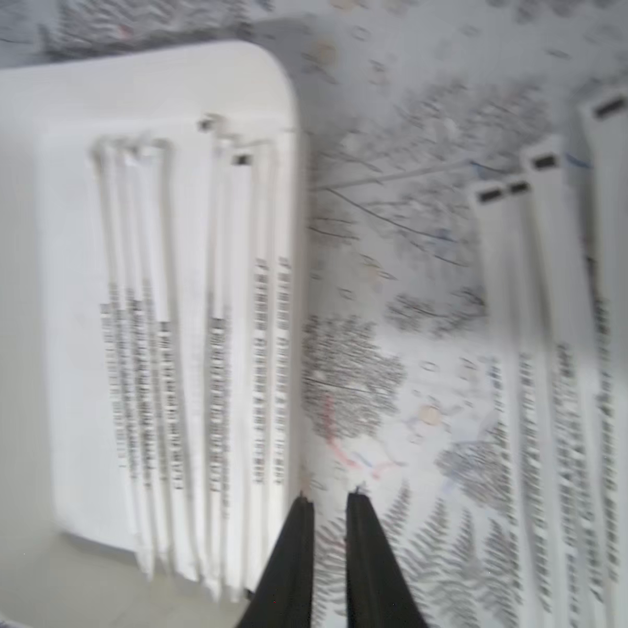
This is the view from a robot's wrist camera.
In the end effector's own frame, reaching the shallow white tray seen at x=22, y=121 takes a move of 161mm to the left, 90mm up and 140mm forward.
